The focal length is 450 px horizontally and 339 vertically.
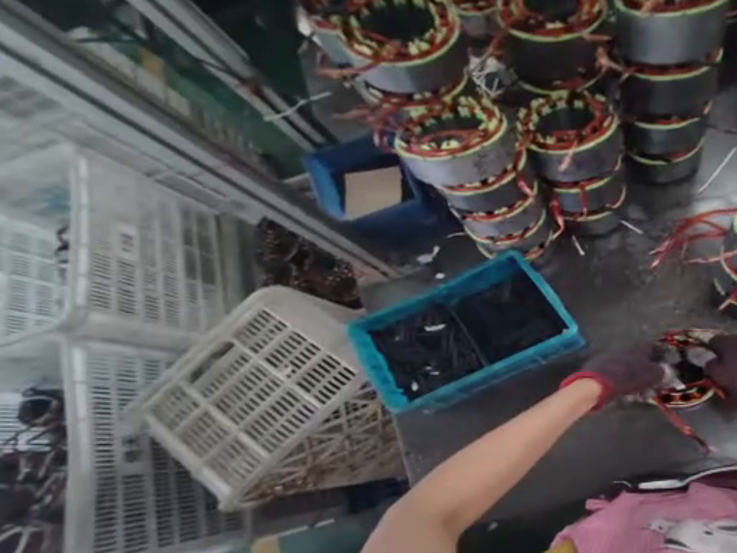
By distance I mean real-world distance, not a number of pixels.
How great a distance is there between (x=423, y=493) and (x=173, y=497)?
1010mm

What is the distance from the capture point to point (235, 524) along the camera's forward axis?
1.157 metres

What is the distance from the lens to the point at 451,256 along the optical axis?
2.540ft

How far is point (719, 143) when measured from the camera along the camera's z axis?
623 millimetres

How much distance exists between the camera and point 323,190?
82.7cm

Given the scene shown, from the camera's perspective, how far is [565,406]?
1.186ft

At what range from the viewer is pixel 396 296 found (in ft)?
2.687

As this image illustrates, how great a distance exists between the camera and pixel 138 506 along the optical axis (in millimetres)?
1082

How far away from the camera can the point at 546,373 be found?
61.2 centimetres

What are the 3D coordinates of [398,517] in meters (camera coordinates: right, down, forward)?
(0.009, 0.222, 0.307)

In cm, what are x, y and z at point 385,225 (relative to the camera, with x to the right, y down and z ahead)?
(2.7, -9.6, 74.1)

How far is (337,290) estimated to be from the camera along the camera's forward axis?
1379 millimetres

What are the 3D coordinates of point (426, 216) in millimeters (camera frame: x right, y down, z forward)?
(84, -118, 738)
